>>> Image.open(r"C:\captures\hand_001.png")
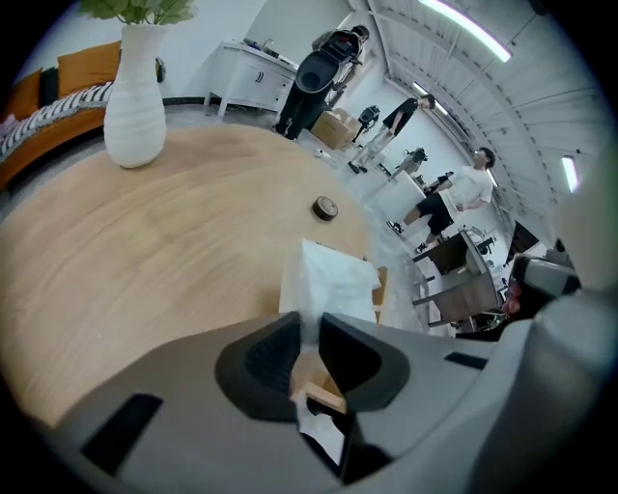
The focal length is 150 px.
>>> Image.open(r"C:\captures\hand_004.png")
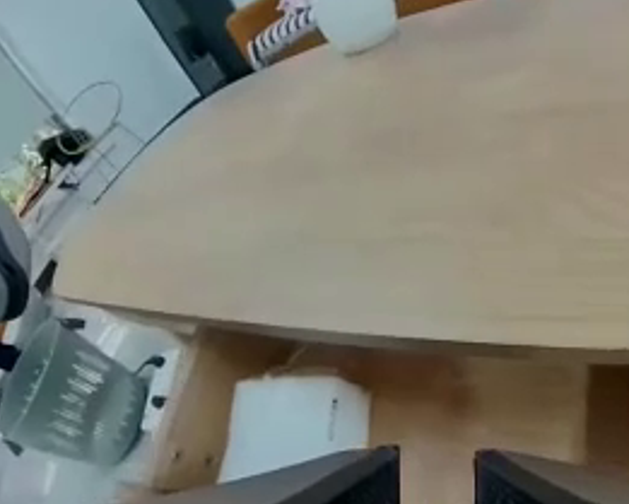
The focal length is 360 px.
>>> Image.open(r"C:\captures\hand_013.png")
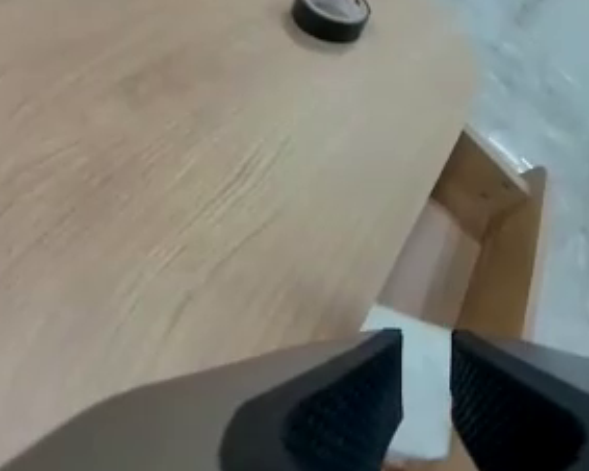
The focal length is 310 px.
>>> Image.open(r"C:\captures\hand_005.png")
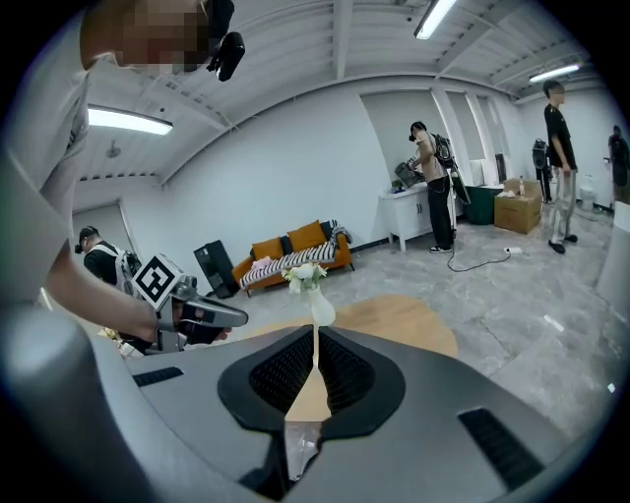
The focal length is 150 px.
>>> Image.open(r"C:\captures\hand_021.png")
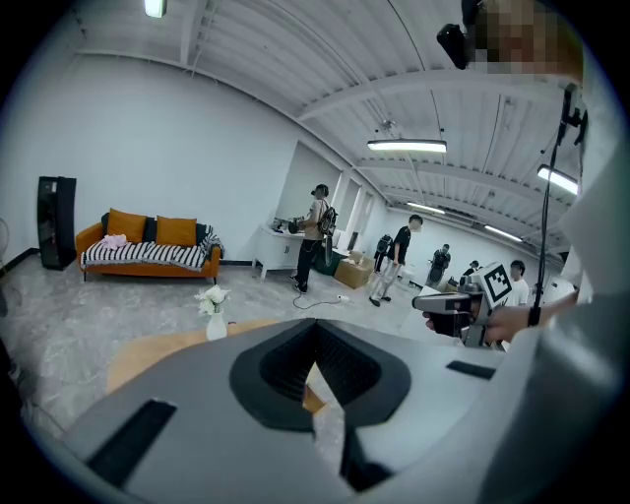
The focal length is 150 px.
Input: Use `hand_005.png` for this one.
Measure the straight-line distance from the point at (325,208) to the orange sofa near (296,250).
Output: It comes to 78.4 centimeters.
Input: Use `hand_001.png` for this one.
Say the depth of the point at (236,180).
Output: Approximately 22.7 centimeters.
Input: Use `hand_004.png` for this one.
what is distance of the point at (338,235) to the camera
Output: 21.5 centimeters, roughly.
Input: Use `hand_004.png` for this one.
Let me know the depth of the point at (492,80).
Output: 24.2 centimeters.
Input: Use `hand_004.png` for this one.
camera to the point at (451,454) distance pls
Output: About 20.1 centimeters.
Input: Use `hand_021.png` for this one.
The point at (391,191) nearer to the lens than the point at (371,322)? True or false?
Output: false
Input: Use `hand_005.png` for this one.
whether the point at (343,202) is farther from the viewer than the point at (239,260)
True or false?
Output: false
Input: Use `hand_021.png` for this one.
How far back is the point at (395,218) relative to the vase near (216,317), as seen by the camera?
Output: Around 466.4 centimeters, I think.
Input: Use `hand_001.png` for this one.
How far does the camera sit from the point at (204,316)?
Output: It's roughly 11.9 centimeters from the lens.
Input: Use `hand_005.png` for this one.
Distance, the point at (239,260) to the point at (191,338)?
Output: Best guess: 271.3 centimeters.
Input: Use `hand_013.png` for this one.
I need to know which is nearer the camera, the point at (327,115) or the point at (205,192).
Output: The point at (205,192) is closer.
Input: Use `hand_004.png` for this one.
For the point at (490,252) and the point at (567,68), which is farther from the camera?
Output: The point at (567,68) is deeper.
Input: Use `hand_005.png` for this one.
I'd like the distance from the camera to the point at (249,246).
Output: 249.2 centimeters, roughly.
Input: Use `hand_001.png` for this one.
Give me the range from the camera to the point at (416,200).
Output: Roughly 163.5 centimeters.
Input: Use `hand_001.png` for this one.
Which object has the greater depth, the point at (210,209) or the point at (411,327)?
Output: the point at (411,327)
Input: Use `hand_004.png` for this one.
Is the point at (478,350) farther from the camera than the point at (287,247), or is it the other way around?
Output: The farther one is the point at (287,247).
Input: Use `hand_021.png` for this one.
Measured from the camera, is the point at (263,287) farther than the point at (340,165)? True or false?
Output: false
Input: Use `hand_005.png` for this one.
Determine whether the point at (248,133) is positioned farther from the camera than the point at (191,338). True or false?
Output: true
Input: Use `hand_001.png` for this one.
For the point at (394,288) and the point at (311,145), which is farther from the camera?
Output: The point at (311,145) is further away.
